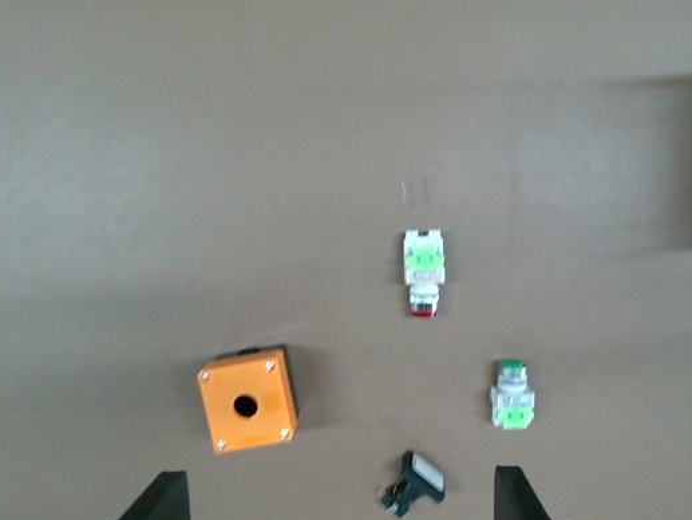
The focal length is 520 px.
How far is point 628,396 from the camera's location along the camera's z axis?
51.4cm

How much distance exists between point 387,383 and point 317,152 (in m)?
0.239

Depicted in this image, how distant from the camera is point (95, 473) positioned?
1.748 feet

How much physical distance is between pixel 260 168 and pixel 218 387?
20.8 cm

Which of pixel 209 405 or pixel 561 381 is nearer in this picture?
pixel 209 405

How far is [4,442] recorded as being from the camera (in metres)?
0.532

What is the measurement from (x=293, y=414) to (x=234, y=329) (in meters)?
0.104

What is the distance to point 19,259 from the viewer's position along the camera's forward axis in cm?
51.8

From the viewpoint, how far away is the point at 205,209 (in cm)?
51.0

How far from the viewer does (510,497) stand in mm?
126

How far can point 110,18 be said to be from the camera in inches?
19.67

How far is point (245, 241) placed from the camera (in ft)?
1.680

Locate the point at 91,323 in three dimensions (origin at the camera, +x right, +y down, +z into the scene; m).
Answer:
(-0.250, 0.063, 0.521)

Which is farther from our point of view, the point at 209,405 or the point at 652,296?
the point at 652,296

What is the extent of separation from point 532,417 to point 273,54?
16.86 inches

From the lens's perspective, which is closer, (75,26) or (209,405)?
(209,405)

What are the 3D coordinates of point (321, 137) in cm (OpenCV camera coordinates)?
(-2.2, -11.6, 50.3)

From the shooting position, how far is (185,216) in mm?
512

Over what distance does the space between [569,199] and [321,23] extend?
29.1 cm

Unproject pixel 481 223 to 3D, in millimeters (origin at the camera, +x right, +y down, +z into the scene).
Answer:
(133, -36, 505)

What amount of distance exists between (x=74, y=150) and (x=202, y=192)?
126 millimetres
